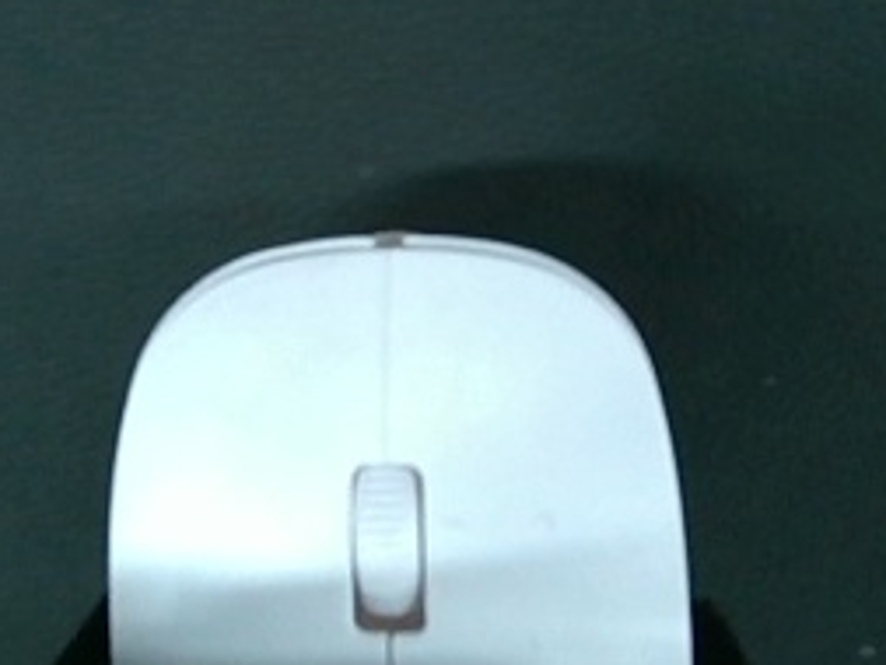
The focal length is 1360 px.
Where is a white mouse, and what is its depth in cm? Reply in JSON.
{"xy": [397, 561], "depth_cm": 13.3}
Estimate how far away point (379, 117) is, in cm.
16.8
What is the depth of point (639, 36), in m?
0.164
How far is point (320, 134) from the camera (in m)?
0.169
